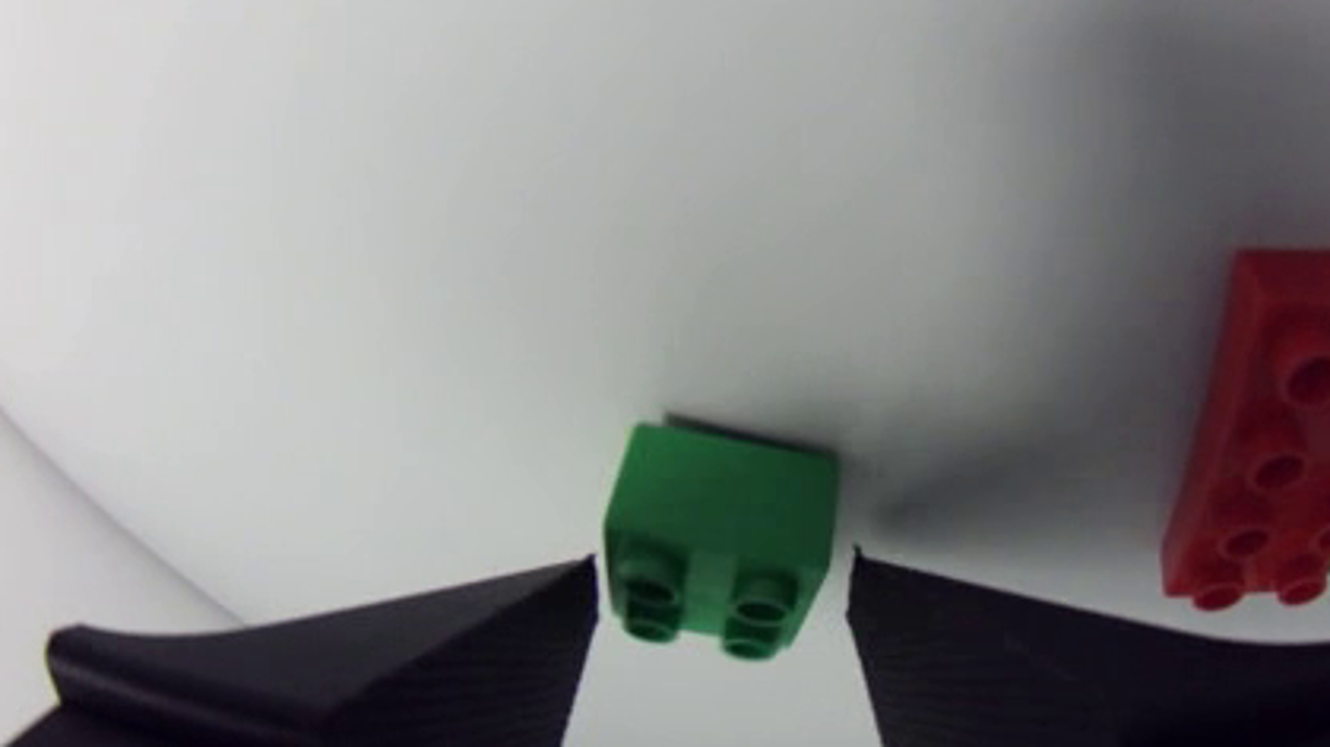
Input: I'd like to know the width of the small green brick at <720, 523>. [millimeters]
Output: Around 32 mm
